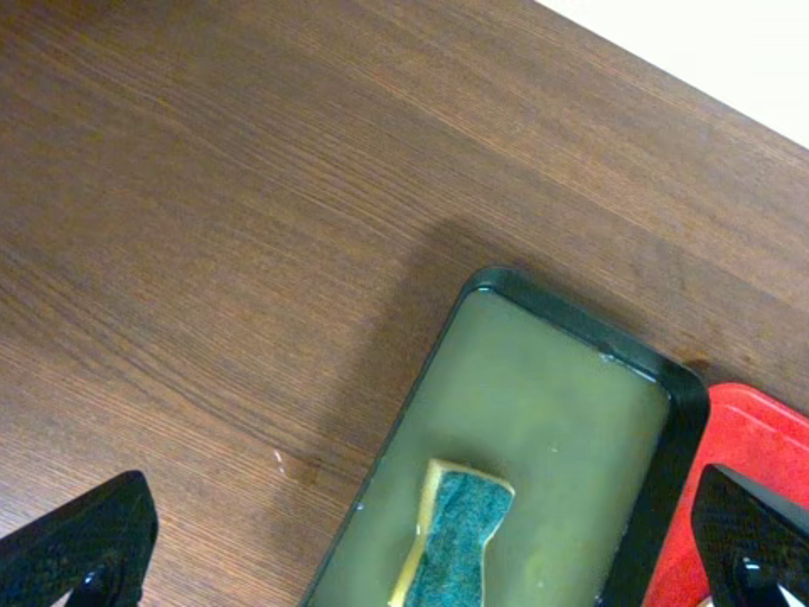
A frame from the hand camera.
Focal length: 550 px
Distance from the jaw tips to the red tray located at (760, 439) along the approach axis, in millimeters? I'd say 253 millimeters.
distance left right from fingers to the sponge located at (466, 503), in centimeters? From here, 2.3 centimeters to the right.
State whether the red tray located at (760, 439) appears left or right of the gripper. I'm going with right.
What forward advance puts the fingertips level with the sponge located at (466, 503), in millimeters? About 181 millimeters along the axis.
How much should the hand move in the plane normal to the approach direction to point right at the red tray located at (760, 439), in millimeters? The gripper should go 251 millimeters to the right and 199 millimeters down.
